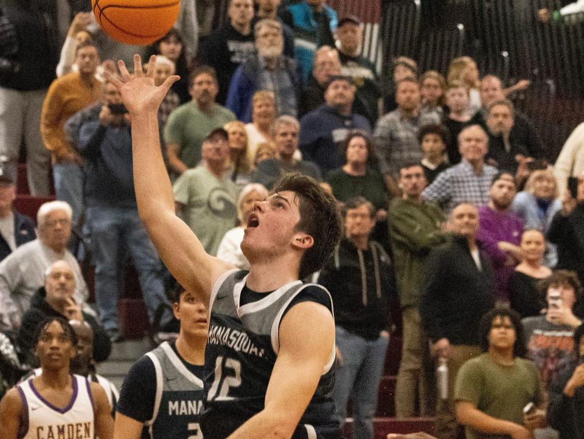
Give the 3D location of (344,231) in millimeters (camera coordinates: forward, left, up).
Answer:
(14660, -401, -95)

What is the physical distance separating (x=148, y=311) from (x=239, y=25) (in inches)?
185

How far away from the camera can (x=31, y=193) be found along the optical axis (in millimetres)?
18673

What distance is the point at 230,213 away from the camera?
15.5m

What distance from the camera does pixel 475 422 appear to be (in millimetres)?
12901

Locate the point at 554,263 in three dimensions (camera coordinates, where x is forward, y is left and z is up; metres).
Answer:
(16.84, -2.30, -0.39)

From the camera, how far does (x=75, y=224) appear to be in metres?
17.2

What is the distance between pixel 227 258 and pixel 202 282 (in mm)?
7791

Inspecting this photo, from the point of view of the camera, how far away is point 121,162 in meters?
16.1

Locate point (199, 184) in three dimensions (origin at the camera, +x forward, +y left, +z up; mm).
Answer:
(15597, 747, 283)

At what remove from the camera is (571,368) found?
12768 millimetres

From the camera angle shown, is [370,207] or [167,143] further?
[167,143]

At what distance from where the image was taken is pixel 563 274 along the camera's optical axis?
47.0ft

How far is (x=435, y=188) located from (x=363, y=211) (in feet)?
9.25

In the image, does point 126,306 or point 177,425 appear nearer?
point 177,425

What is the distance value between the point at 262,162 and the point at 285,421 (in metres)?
10.8

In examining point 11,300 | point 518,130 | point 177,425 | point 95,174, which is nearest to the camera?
point 177,425

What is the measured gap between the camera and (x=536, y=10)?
28331 mm

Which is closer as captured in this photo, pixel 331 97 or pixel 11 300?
pixel 11 300

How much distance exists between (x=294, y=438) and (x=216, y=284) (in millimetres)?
635

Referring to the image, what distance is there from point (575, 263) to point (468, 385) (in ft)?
10.6

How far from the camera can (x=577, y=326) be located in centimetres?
1351

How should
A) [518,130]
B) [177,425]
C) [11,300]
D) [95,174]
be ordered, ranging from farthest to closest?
[518,130], [95,174], [11,300], [177,425]
